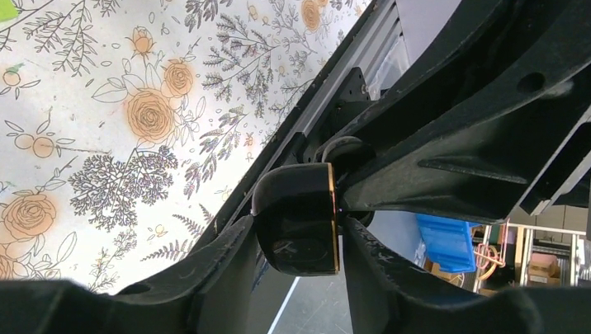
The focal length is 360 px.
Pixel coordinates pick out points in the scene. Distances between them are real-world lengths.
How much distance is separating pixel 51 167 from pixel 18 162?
17mm

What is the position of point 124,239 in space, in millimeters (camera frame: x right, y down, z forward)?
(-127, 54, 264)

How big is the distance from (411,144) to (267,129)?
0.269 meters

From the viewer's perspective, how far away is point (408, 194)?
0.146m

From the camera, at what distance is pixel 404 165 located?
5.30 inches

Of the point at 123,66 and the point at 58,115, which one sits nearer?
the point at 58,115

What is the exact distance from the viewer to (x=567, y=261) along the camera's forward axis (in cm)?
349.5

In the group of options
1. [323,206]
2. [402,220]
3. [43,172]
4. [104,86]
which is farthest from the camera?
[402,220]

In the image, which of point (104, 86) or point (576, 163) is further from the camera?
point (104, 86)

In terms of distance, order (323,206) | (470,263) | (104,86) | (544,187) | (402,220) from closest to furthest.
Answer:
(323,206) < (544,187) < (104,86) < (402,220) < (470,263)

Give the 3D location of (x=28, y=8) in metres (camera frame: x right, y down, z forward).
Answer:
(-0.158, -0.094, 0.215)

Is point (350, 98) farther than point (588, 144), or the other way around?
point (350, 98)

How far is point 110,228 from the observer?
0.841ft

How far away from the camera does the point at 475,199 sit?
15.5 cm

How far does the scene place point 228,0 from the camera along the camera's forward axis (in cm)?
34.0

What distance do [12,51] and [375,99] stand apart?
0.490 m

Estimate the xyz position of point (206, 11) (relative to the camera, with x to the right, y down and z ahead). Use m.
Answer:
(-0.078, -0.137, 0.319)

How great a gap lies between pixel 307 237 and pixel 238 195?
241 mm

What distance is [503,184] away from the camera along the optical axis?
14.8 centimetres

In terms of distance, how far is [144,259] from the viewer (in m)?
0.278

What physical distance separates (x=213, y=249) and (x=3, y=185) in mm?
179

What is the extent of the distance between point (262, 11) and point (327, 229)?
12.44 inches

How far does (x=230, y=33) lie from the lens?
34.3cm
